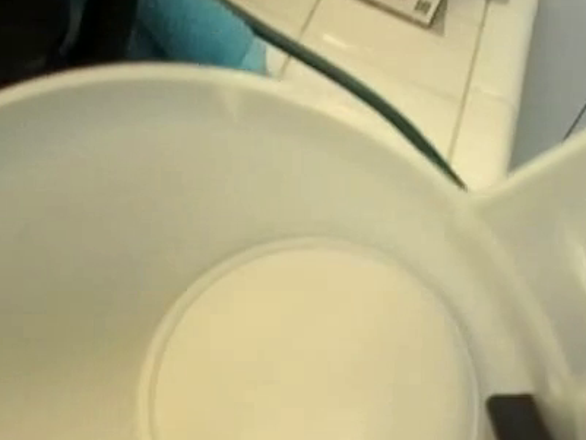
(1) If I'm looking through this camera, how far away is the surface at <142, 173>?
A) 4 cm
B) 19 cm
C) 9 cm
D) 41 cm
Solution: B
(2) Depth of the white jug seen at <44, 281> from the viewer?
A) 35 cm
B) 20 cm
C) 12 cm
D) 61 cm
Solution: B
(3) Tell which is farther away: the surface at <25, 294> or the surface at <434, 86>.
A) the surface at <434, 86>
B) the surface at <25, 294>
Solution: A
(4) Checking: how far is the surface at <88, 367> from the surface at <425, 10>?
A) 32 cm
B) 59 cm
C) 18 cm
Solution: B
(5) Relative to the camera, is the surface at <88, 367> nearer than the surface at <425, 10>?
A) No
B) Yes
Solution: B
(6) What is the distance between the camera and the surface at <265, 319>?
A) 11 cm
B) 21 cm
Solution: B
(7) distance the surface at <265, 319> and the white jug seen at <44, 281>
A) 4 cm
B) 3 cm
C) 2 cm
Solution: A
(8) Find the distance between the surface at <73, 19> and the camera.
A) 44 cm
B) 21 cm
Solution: A
